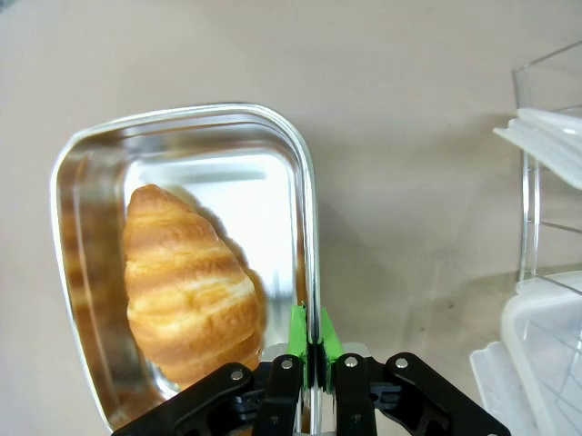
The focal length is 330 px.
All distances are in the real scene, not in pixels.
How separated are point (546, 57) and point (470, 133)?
10.4 cm

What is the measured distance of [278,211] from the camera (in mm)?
191

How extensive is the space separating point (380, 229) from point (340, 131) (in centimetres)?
6.6

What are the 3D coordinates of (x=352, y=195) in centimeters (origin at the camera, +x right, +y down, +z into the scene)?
(3.8, -1.9, 20.1)

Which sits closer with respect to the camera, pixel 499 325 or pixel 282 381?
pixel 282 381

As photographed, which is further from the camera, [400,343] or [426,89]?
[400,343]

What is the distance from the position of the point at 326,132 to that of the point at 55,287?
25.3 cm

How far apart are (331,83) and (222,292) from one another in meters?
0.141

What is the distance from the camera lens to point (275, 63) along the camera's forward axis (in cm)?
19.4

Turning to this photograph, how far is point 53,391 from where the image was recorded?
0.250 m

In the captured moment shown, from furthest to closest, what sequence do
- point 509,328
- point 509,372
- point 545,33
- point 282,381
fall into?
point 545,33 > point 509,328 > point 509,372 > point 282,381

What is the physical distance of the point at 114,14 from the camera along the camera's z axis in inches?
7.65

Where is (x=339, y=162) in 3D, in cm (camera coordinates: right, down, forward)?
(3.0, -4.0, 19.9)

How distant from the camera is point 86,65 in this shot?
7.93 inches

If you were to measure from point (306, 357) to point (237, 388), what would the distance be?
0.036 metres

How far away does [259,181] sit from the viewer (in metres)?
0.187

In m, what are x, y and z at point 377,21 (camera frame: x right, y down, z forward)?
(0.058, -0.137, 0.184)

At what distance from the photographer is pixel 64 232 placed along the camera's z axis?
14.4 centimetres

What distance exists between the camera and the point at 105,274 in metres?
0.171

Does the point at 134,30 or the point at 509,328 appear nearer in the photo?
the point at 509,328

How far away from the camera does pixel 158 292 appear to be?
147 mm

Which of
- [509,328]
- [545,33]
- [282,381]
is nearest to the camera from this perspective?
[282,381]

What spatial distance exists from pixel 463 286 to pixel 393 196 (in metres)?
0.081
